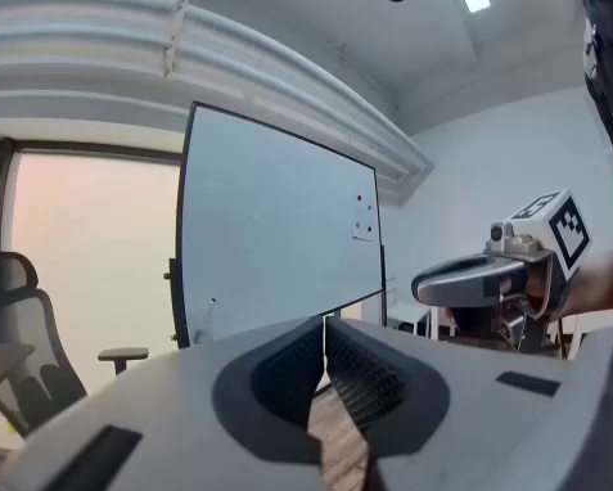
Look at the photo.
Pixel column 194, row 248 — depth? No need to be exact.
61 cm

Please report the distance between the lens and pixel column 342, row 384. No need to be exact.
9 cm

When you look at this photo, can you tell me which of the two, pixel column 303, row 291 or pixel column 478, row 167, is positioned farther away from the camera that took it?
pixel column 478, row 167

